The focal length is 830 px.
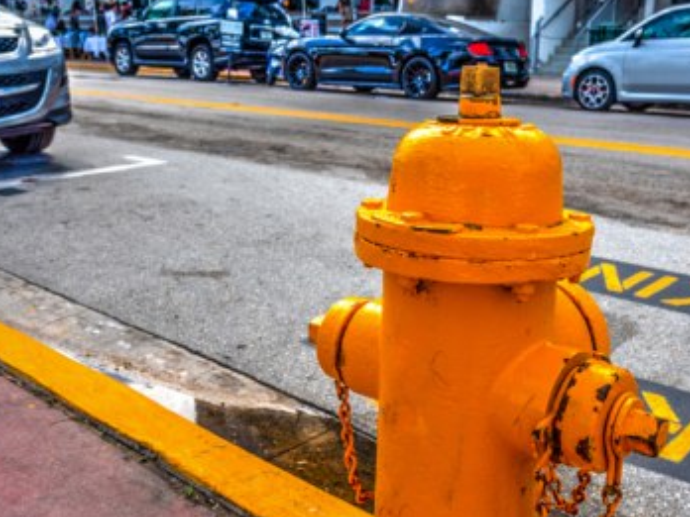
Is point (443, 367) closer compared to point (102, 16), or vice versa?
point (443, 367)

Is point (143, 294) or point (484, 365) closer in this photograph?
point (484, 365)

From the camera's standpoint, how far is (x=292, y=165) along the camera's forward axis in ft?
24.0

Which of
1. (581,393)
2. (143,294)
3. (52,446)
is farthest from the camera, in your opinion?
(143,294)

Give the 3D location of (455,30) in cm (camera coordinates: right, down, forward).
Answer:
(191, -395, 1426)

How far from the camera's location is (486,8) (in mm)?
26872

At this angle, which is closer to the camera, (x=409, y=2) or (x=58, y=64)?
(x=58, y=64)

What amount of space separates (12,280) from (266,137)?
16.5 ft

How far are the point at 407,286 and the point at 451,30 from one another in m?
13.8

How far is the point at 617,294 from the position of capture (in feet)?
13.0

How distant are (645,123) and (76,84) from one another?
11461 millimetres

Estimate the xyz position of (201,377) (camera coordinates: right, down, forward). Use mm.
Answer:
(-529, 439, 3097)

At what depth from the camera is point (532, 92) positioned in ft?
51.8

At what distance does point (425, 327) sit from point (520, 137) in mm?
290

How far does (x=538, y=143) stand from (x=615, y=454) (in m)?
0.42

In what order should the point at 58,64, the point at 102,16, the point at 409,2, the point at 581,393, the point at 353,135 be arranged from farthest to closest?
1. the point at 102,16
2. the point at 409,2
3. the point at 353,135
4. the point at 58,64
5. the point at 581,393

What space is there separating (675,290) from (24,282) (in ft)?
10.6

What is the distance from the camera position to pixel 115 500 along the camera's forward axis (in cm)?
222

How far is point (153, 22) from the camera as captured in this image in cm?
1912

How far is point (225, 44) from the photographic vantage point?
57.9 ft

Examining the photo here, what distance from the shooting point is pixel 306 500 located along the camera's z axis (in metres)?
2.24

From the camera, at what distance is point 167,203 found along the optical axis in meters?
5.94

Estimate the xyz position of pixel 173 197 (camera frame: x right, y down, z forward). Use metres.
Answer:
(-1.25, -0.45, 6.12)
